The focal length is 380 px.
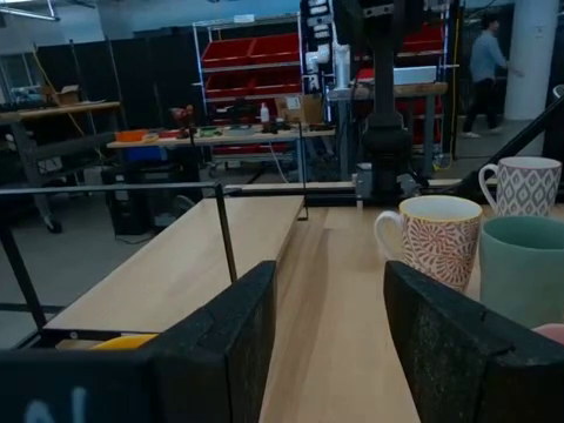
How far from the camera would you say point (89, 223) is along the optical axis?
3.790 metres

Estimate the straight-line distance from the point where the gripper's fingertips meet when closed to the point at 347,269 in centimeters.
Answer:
41.6

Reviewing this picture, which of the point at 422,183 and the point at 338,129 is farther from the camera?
the point at 338,129

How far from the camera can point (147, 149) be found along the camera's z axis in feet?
11.152

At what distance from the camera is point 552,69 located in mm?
4139

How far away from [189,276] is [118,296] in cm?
7.6

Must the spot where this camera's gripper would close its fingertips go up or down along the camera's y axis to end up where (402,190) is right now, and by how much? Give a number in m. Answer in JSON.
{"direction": "up", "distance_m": 0.061}

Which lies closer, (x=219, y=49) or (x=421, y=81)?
(x=421, y=81)

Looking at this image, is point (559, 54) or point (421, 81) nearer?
point (421, 81)

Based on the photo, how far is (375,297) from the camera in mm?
442

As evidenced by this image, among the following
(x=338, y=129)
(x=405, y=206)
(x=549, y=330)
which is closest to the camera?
(x=549, y=330)

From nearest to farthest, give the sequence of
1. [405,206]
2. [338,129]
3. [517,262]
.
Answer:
[517,262] < [405,206] < [338,129]

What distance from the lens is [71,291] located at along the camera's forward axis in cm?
250.5

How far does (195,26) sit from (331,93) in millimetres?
2099

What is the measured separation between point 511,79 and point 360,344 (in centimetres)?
493.3

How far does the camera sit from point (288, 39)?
11.983 ft

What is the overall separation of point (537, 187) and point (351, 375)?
39.0cm

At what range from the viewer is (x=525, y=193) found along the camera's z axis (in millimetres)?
520

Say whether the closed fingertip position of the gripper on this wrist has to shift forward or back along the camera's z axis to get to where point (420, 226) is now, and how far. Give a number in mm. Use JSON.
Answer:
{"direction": "forward", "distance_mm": 280}

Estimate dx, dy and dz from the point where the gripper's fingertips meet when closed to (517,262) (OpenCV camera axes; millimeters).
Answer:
(194, 25, 217)

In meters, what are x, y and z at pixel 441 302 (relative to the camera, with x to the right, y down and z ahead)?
(0.033, 0.019, 0.077)

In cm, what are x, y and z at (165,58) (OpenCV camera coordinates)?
(-121.9, -160.5, 405.7)

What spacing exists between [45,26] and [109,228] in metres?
2.703

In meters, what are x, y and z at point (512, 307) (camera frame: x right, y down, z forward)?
(0.215, 0.089, 0.340)

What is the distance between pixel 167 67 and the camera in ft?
13.365

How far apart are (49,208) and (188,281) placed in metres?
4.146

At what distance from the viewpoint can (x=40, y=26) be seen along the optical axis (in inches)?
177.56
